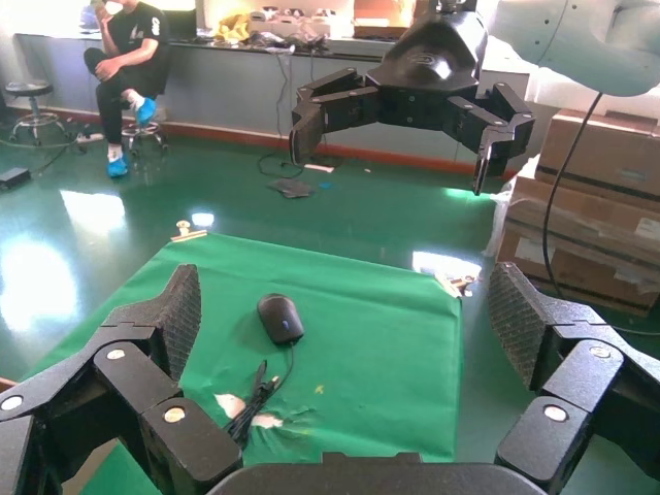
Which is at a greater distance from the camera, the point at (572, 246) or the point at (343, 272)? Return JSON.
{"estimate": "point at (572, 246)"}
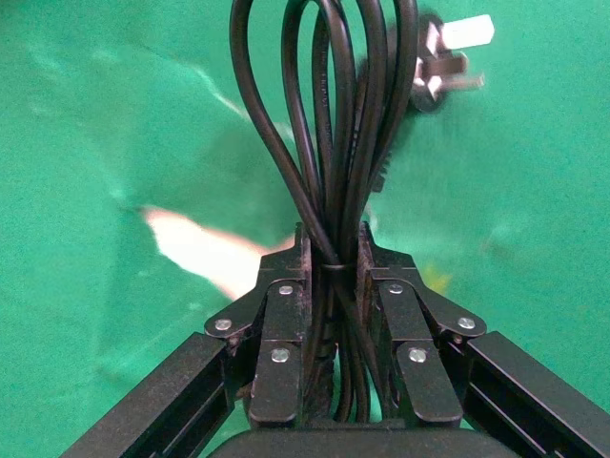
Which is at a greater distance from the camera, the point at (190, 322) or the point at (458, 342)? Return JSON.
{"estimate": "point at (190, 322)"}
